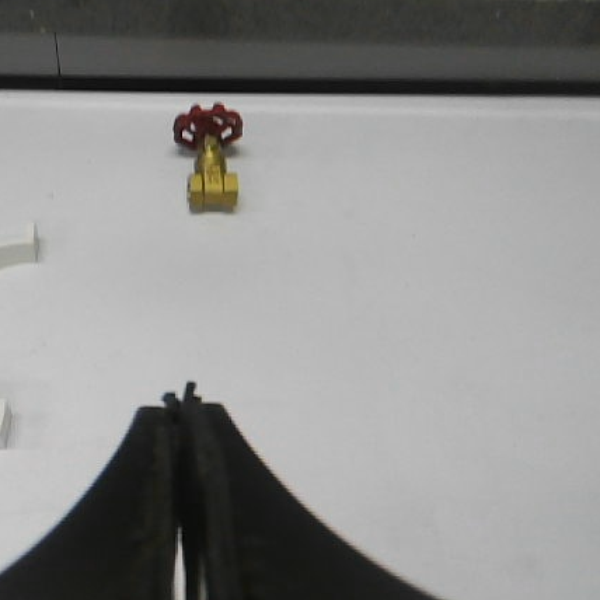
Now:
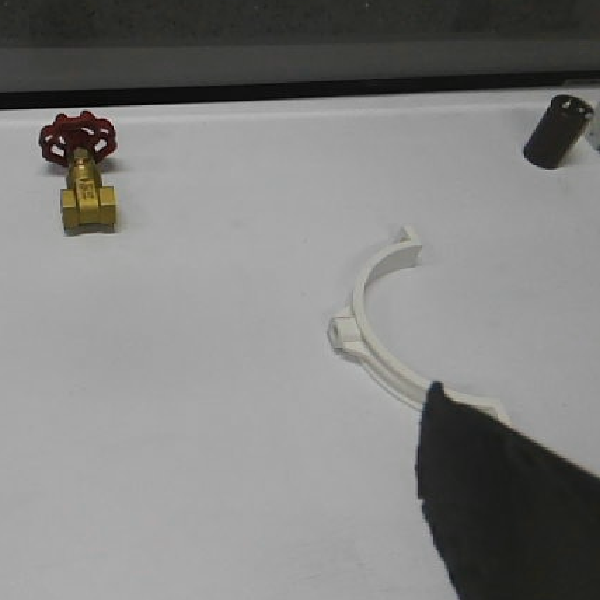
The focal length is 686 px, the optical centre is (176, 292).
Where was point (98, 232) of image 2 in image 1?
[220, 212]
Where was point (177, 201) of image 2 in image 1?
[293, 191]
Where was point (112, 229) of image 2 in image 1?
[233, 211]
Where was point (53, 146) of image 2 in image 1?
[184, 131]
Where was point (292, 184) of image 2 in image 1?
[404, 182]
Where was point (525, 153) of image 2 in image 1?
out of view
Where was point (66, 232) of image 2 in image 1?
[191, 211]
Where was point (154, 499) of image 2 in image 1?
hidden
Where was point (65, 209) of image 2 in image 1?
[192, 191]
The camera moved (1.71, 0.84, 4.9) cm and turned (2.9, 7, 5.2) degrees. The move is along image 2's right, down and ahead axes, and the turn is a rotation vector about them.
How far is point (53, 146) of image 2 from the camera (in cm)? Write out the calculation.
In image 1: (184, 131)
Lens distortion: small
With the camera's turn undone = (184, 131) rotated by (-2.9, -7, -5.2) degrees = (87, 170)
Parallax in x = 87 - 53 = 34 px
Pixels from centre = 87 - 176 = -89 px
Depth = (focal length · move right - pixels from centre · move ahead) / parallax = (686 · 1.71 - (-89) · 4.9) / 34 = (1173.06 - (-436.1)) / 34 = 1609.16 / 34 = 47.3 cm
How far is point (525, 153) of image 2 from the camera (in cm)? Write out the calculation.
In image 1: out of view, so can't triangulate
Estimated depth ≈ 53.1 cm
